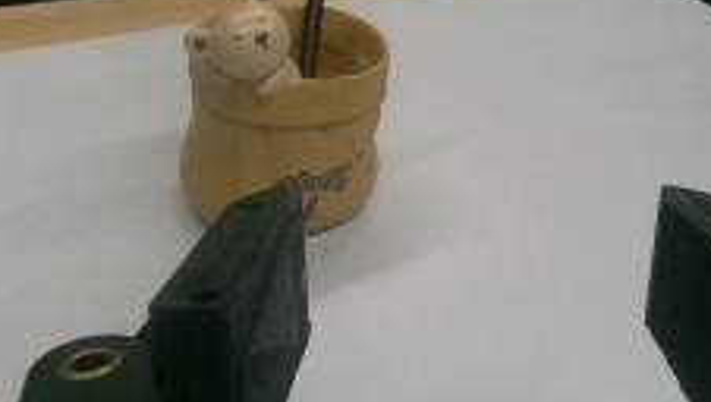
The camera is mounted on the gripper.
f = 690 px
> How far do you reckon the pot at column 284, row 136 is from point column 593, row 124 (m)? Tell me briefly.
Roughly 0.227 m.
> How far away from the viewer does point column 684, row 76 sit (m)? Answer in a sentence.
I'd estimate 0.476 m.
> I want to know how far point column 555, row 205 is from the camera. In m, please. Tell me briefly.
Roughly 0.339 m.
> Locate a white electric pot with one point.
I can't answer that: there isn't a white electric pot in the photo.
